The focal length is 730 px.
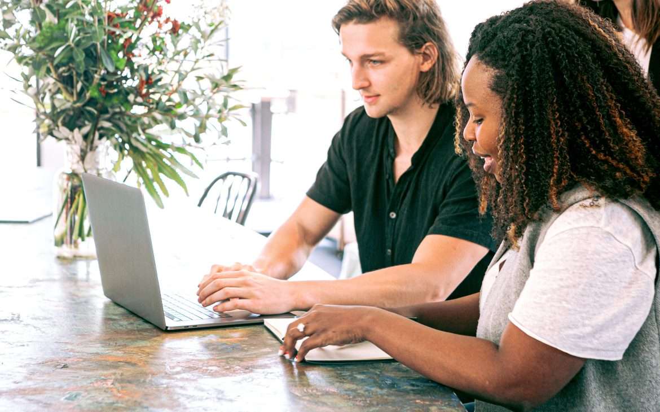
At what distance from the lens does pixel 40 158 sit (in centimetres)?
491

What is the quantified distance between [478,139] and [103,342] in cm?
66

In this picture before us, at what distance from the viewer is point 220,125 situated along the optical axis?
5.97 feet

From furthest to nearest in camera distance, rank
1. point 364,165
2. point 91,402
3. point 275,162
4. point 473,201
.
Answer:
point 275,162
point 364,165
point 473,201
point 91,402

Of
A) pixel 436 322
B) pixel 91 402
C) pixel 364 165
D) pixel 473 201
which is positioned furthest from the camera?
pixel 364 165

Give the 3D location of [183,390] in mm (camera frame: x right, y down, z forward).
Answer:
(-189, 239, 945)

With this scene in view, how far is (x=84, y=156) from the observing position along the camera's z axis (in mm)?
1809

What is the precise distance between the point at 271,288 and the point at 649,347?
638 millimetres

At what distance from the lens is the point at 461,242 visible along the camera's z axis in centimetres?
153

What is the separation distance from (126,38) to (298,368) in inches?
39.0

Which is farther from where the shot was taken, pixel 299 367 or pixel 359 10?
pixel 359 10

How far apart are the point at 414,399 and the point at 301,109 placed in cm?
474

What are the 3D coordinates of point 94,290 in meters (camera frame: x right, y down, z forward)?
(-0.48, 0.17, 1.50)

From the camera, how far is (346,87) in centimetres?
487

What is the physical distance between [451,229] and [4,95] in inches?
45.7

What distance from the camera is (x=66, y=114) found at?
1734 mm

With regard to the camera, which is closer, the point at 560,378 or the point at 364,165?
the point at 560,378

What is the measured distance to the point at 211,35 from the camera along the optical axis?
1.79 meters

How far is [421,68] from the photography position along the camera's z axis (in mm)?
1775

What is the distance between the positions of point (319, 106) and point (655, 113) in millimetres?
4535

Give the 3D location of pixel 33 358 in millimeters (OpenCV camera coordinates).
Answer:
(-432, 223, 1066)

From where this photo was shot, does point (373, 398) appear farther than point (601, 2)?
No

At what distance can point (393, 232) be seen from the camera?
70.4 inches
